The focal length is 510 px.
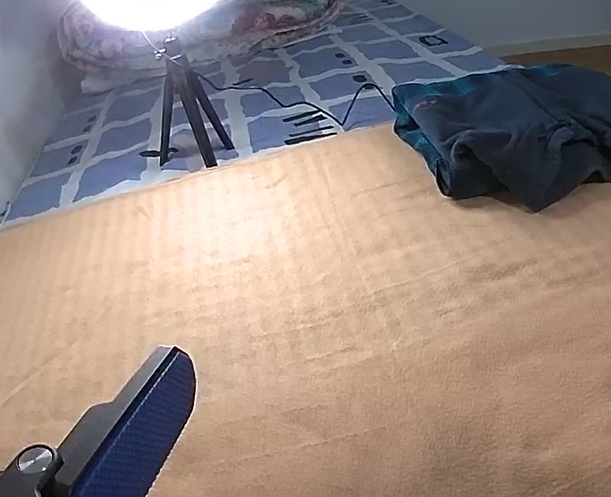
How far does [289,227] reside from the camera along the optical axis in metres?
0.58

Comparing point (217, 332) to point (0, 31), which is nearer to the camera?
point (217, 332)

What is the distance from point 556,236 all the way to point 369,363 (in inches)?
9.79

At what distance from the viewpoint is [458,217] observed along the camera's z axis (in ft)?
1.77

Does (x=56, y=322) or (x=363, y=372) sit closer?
(x=363, y=372)

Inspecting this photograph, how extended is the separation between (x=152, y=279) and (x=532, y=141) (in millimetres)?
448

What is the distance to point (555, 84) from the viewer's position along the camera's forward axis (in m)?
0.63

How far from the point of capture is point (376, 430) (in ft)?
1.16

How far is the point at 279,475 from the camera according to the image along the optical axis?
338 mm

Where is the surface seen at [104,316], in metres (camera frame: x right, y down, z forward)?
(-0.217, 0.073, 0.514)

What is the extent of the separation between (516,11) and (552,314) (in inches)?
77.32

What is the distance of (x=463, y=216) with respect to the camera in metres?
0.54

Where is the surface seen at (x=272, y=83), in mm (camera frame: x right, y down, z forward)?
(-75, -340, 1030)

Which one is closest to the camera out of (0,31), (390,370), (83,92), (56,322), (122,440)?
(122,440)

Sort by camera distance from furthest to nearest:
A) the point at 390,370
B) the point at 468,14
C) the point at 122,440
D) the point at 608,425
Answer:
the point at 468,14 → the point at 390,370 → the point at 608,425 → the point at 122,440

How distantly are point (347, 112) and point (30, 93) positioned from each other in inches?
28.76

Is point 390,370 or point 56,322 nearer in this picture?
point 390,370

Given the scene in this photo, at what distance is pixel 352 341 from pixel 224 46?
91.5 centimetres

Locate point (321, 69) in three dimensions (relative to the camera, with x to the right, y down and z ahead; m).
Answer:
(0.027, -0.385, 1.061)

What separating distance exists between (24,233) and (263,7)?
30.51 inches

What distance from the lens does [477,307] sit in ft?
1.41

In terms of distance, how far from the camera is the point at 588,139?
51.2 centimetres

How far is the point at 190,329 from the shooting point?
1.560 ft
